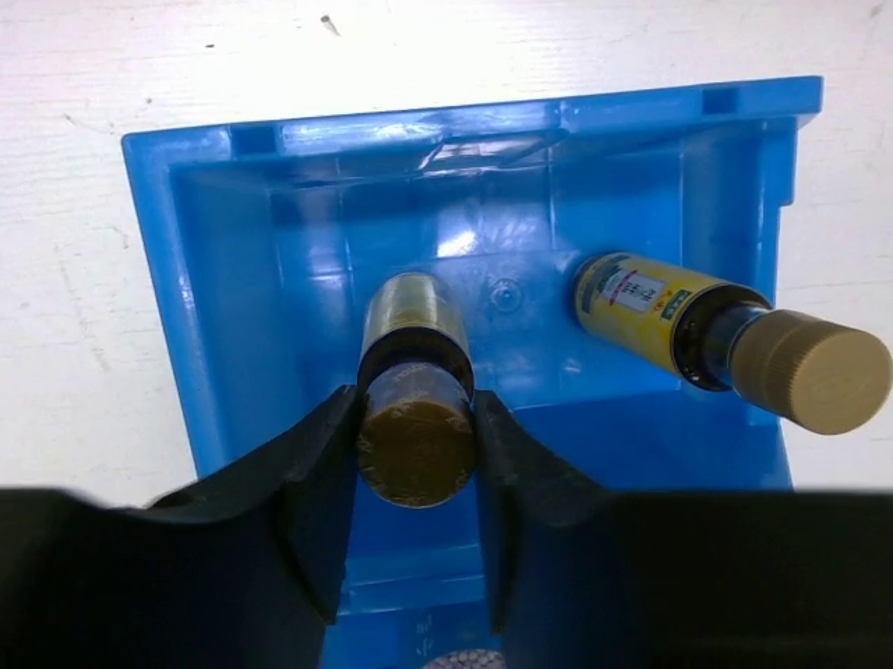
need to line the fingers up with the bottle seen at [819, 372], which way, left or right?
Answer:
right
